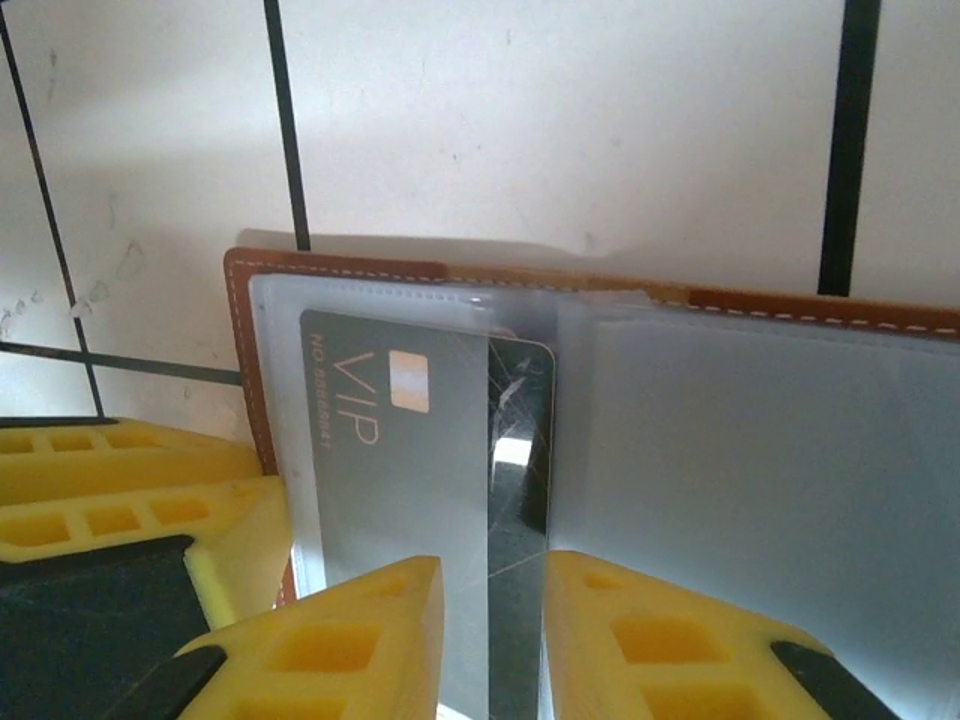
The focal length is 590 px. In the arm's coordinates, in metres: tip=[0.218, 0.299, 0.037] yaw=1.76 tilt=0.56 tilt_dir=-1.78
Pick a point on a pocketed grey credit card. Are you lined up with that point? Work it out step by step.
Pocketed grey credit card: pixel (431, 419)
Where the gripper would land: (536, 538)
Gap right in the image ≈ -0.022 m
Gap up in the image ≈ 0.019 m
Image right, in the arm's axes = (cos(yaw), sin(yaw)) = (cos(1.76), sin(1.76)) = (-0.188, 0.982)
Image up, in the arm's axes = (-sin(yaw), cos(yaw)) = (-0.982, -0.188)
Move = gap right * image right + gap up * image up = -0.022 * (-0.188, 0.982) + 0.019 * (-0.982, -0.188) = (-0.015, -0.025) m
New position = tip + move = (0.218, 0.299) + (-0.015, -0.025) = (0.203, 0.274) m
Distance to move = sqrt((-0.015)^2 + (-0.025)^2) = 0.029 m
Lined up (within 0.02 m)? 0.029 >= 0.02, so no
